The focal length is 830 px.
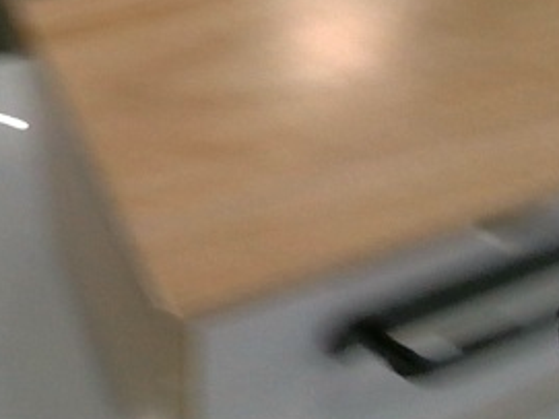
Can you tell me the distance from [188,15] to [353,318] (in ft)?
0.700

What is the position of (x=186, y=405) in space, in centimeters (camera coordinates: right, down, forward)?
(-4.0, 8.2, 35.6)

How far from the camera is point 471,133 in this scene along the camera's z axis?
415mm

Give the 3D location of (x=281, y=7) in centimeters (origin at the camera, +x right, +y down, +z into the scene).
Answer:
(0.1, -12.3, 49.8)

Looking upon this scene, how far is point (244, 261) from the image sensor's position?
34.0 cm

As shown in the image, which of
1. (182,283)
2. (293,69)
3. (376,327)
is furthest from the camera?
(293,69)

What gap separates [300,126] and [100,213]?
107mm

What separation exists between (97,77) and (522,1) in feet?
0.893

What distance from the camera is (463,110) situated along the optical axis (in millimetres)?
428

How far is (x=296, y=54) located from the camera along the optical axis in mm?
459

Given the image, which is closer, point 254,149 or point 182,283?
point 182,283

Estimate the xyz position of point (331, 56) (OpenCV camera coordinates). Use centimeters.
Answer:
(2.8, -8.5, 45.9)

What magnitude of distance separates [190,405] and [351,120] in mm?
158

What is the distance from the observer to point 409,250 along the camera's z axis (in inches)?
14.23

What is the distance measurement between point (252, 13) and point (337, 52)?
62mm

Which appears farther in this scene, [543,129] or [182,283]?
[543,129]

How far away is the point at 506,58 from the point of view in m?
0.469

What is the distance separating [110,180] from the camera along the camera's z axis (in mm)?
369

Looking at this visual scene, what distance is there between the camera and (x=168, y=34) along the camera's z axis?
1.526 ft

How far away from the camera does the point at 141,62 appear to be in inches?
17.39

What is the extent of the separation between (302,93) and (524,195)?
12.0 cm

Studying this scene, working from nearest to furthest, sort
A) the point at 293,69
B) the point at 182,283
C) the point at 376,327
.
the point at 182,283 → the point at 376,327 → the point at 293,69
